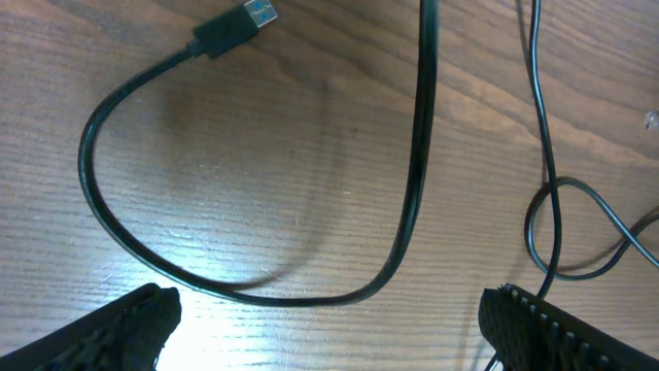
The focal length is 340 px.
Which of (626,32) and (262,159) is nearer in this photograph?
(262,159)

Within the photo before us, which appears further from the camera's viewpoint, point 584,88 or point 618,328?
point 618,328

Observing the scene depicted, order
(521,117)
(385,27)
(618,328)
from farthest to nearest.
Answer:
(618,328) → (521,117) → (385,27)

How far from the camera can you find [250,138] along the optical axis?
17.2cm

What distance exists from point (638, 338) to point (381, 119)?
33.9 centimetres

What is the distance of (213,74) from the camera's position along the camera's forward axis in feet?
0.534

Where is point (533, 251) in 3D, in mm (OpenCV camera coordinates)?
(150, 49, 247)

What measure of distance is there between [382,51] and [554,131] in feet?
0.495

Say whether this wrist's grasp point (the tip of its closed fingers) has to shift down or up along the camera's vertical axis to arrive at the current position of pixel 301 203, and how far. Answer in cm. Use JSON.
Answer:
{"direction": "up", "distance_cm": 2.4}

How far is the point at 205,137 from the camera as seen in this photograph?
0.165m

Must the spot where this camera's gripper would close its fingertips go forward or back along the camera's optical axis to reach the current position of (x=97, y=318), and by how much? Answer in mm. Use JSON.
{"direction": "back", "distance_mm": 25}

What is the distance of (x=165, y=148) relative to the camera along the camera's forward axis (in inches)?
6.26

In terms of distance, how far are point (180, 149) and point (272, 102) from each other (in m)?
0.051

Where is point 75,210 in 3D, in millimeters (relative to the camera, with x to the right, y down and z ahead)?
(-116, 11, 149)

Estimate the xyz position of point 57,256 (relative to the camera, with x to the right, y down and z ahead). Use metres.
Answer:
(-0.124, 0.032, 0.149)

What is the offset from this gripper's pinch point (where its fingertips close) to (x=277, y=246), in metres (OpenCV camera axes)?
(-0.029, 0.000, 0.088)

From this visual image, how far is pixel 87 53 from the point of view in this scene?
14.4 cm

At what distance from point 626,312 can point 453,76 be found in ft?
0.923

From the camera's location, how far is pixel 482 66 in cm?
21.7

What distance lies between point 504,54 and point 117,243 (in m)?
0.253

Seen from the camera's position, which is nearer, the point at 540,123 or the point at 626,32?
the point at 540,123

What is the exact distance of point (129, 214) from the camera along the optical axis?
0.157 m

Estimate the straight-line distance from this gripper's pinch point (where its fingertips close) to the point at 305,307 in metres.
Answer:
0.105

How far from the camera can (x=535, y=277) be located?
25.6 cm

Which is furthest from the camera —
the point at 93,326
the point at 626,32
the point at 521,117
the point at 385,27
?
the point at 626,32

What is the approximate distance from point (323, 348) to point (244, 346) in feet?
0.155

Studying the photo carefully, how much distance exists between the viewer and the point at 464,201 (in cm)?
22.4
